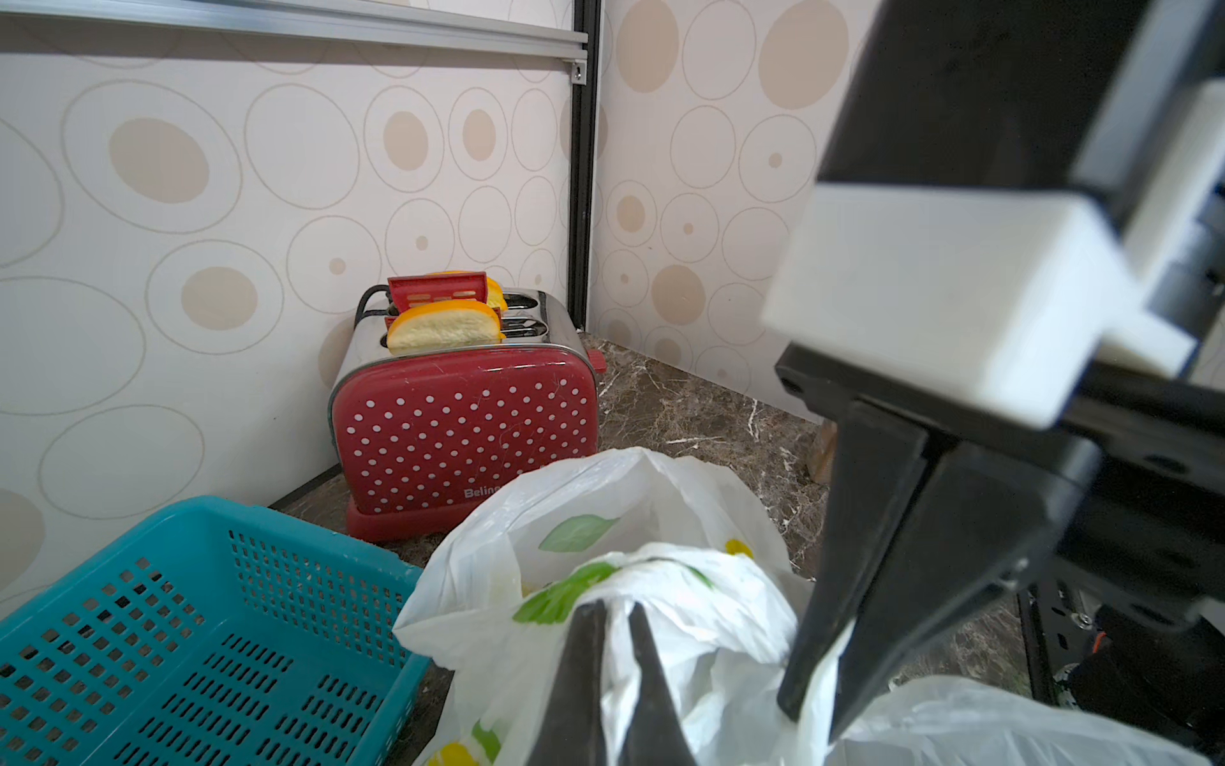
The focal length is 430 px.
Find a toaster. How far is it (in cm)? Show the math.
Pixel: (444, 421)
Edges: (329, 419), (594, 375)
Size in the image = √((594 - 329)² + (419 - 375)²) = 269 px
Physical size ≈ 23.7 cm
Depth = focal length · physical size / size in the image = 430 · 23.7 / 269 = 37.9 cm
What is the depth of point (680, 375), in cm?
73.9
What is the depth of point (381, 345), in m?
0.391
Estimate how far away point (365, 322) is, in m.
0.451
